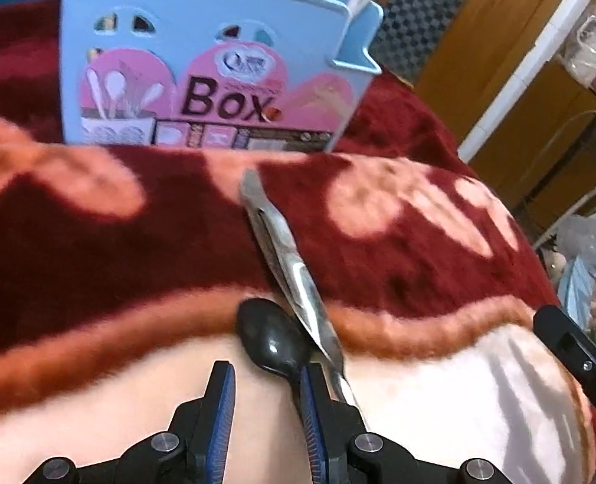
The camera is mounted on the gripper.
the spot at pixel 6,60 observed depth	8.0 inches.
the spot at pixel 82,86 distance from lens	6.0 inches.
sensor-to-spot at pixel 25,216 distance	5.2 inches.
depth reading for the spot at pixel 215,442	3.0 inches.
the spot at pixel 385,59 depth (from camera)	53.0 inches.
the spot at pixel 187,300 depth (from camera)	5.6 inches.
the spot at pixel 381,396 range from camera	5.7 inches.
